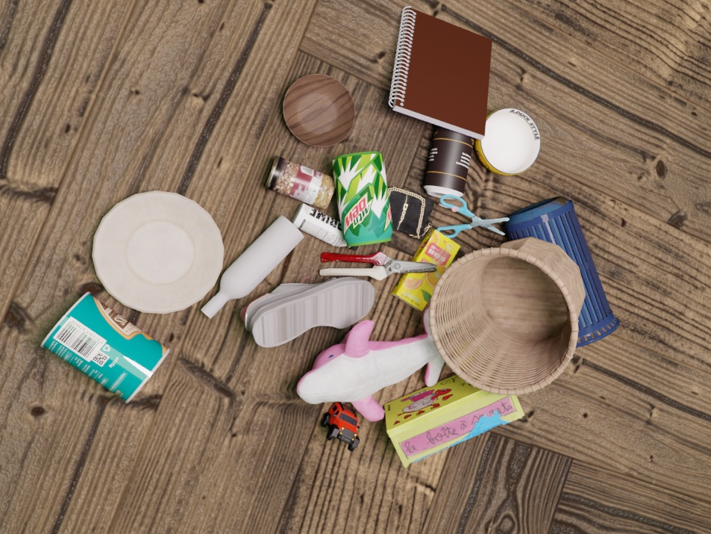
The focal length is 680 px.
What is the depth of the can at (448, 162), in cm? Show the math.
Endpoints: (452, 130), (438, 197)
True size ~ 11.8 cm
Size in pixels = sqrt((452 - 438)**2 + (197 - 130)**2) = 68 px
Distance from the camera = focal length * true size / size in pixels = 680 * 11.8 / 68 = 118.0 cm
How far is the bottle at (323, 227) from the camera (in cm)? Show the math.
Endpoints: (293, 217), (347, 244)
True size ~ 10.0 cm
Size in pixels = sqrt((347 - 293)**2 + (244 - 217)**2) = 60 px
Distance from the camera = focal length * true size / size in pixels = 680 * 10.0 / 60 = 113.3 cm
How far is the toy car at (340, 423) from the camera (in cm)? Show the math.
Endpoints: (349, 408), (349, 450)
True size ~ 6.9 cm
Size in pixels = 450 - 408 = 42 px
Distance from the camera = focal length * true size / size in pixels = 680 * 6.9 / 42 = 111.7 cm
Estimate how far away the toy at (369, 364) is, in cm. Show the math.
Endpoints: (307, 403), (427, 324)
True size ~ 23.7 cm
Size in pixels = sqrt((427 - 307)**2 + (403 - 324)**2) = 144 px
Distance from the camera = focal length * true size / size in pixels = 680 * 23.7 / 144 = 111.9 cm
